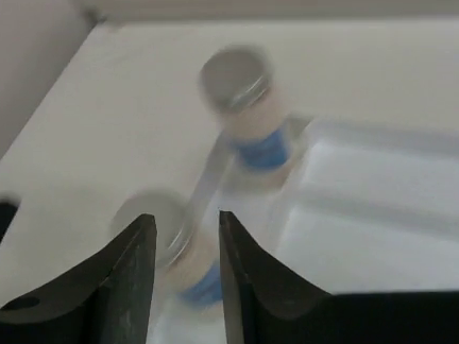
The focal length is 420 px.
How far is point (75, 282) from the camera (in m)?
0.085
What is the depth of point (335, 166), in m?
0.429
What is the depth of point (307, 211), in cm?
41.3
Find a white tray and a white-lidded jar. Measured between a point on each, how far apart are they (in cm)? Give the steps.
White tray: pixel (381, 209), depth ≈ 38.6 cm
White-lidded jar: pixel (239, 90), depth ≈ 32.7 cm
Difference in the image plane ≈ 17.0 cm
Depth difference = 38.6 - 32.7 = 5.9 cm
Total distance = √(difference in the image plane² + depth difference²) = √(17.0² + 5.9²) = 18.0 cm
